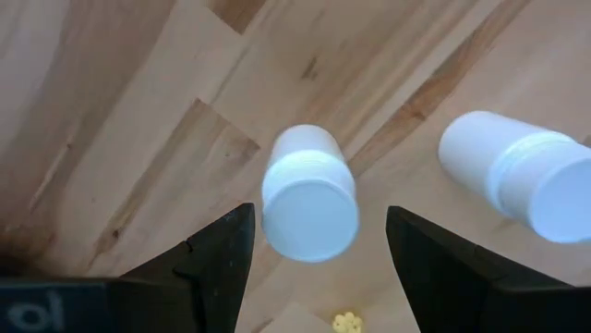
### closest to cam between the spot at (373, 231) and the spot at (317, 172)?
The spot at (317, 172), by the look of it.

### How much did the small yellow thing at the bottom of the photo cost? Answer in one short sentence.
I can't tell its price from a photo.

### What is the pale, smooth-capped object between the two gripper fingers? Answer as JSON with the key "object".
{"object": "white bottle"}

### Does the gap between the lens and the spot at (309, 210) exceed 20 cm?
no

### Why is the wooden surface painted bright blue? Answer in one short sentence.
The wooden surface isn't blue; it's a light brown wood-grain colour.

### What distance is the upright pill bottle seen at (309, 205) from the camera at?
9.7 cm or so.

